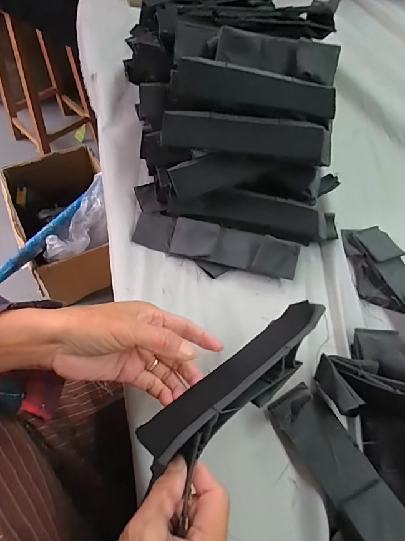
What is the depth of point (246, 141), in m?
0.40
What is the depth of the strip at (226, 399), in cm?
28.7
